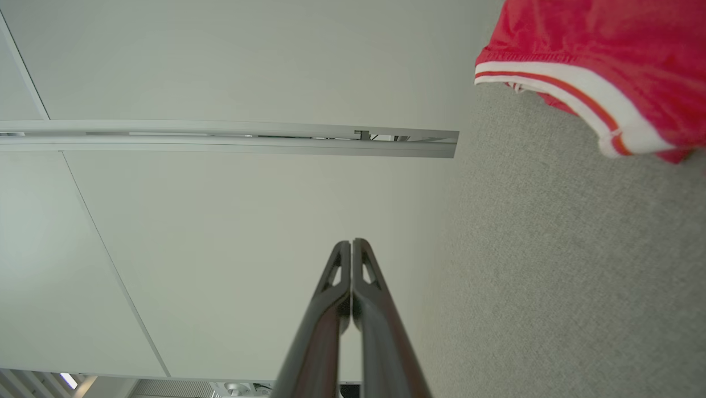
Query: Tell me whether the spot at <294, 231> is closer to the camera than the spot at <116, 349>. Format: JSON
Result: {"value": true}
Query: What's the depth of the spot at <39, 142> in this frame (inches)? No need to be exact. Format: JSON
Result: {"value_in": 27}
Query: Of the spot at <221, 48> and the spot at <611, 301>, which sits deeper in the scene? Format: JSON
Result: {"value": "spot at <221, 48>"}
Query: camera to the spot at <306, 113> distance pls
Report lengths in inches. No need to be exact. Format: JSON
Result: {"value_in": 27}
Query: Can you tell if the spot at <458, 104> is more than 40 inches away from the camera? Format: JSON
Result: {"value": false}
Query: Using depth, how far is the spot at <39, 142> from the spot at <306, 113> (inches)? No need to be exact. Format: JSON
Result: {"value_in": 27}
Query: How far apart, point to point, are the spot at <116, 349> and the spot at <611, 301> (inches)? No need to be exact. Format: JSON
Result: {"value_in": 55}
